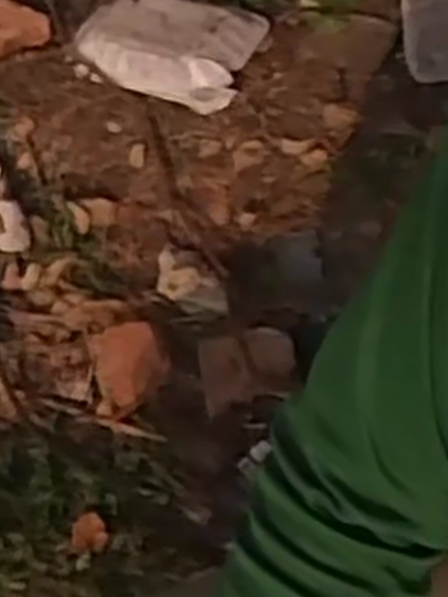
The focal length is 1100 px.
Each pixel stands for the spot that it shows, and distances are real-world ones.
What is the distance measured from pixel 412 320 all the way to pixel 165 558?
52.2 centimetres

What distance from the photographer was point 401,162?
99.8cm

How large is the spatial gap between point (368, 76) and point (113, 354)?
14.32 inches

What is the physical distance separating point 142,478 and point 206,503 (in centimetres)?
5.7

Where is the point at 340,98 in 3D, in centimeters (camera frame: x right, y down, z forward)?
(11.2, -19.2, 104.0)

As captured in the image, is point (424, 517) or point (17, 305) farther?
point (17, 305)

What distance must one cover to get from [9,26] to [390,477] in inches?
31.78

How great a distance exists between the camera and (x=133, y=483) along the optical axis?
0.903 metres

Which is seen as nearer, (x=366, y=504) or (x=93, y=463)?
(x=366, y=504)

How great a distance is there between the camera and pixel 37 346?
38.58 inches

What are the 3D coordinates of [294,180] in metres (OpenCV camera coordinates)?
(0.066, -0.110, 1.013)

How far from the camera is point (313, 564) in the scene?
0.468 meters

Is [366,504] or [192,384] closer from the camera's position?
[366,504]

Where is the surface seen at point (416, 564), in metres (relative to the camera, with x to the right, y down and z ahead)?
(0.084, 0.116, 0.486)

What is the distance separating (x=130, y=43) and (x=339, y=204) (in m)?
0.262

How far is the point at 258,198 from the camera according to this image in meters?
1.019

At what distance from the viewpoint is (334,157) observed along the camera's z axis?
1.004 m

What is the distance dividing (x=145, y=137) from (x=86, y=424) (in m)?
0.288

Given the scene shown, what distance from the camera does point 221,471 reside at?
2.985 feet

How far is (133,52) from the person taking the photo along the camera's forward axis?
1049mm

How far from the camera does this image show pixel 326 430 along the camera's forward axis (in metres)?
0.463
